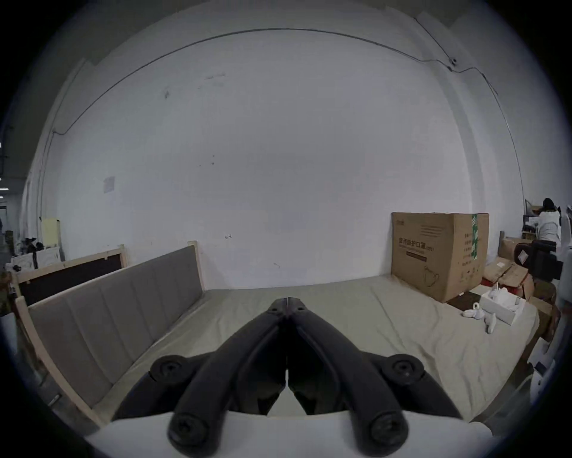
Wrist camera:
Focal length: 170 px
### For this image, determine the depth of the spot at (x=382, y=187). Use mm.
about 1169 mm

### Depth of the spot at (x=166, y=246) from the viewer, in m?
about 1.149 m

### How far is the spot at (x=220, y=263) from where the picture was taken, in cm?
about 117.6 cm

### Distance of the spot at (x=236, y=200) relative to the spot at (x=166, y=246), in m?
about 0.710 m

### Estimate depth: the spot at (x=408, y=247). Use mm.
about 996 mm

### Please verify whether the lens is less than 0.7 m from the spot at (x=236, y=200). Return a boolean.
false

